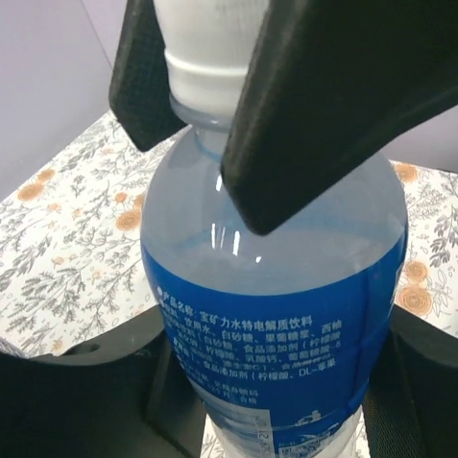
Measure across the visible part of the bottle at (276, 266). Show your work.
Actual span ≈ 4.9 cm
Opposite edges: (143, 247), (394, 284)
Span in the image = √((394 − 143)² + (284 − 247)²) = 254 px
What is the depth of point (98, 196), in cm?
58.7
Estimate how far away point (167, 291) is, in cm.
7.0
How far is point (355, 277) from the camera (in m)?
0.066
